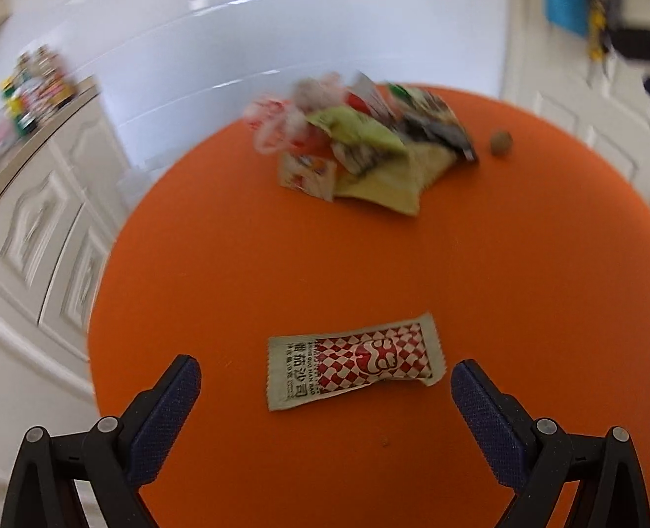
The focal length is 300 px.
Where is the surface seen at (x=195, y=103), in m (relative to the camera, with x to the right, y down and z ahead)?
(-0.502, -0.620, 0.981)

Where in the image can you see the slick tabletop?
(520, 274)

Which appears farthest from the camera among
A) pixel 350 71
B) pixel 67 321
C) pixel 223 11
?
pixel 350 71

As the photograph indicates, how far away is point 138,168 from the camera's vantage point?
83.0 cm

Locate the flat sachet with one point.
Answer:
(355, 366)

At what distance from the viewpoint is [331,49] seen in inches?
36.00

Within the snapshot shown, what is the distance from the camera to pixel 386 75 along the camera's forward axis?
101.5 centimetres

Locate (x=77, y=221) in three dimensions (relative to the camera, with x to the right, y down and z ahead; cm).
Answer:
(-58.1, -9.5, 53.3)

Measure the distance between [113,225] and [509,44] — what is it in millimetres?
1659

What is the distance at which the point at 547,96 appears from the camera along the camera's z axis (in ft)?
3.356

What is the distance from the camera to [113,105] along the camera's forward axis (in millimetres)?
879

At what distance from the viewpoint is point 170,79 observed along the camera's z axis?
2.887ft

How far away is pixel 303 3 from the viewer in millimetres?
759

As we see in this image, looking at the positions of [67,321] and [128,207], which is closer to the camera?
[67,321]

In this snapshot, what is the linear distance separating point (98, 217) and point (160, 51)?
0.672 metres

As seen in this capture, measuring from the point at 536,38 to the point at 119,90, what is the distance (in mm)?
1830

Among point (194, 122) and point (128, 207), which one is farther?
point (194, 122)

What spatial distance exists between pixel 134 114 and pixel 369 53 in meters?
0.964

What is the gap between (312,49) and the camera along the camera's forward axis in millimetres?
905
